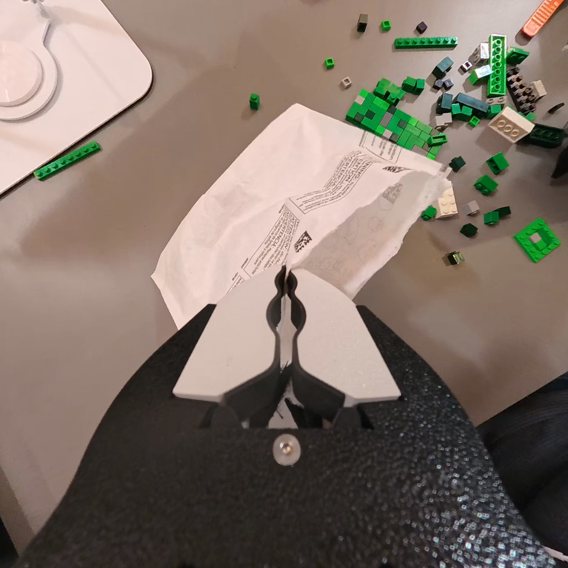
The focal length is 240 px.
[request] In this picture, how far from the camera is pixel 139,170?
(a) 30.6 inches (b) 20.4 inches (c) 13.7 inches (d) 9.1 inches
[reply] (d) 9.1 inches
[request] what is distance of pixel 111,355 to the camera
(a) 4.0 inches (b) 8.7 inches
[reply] (b) 8.7 inches
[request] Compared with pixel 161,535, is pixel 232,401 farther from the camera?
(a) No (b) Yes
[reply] (b) Yes
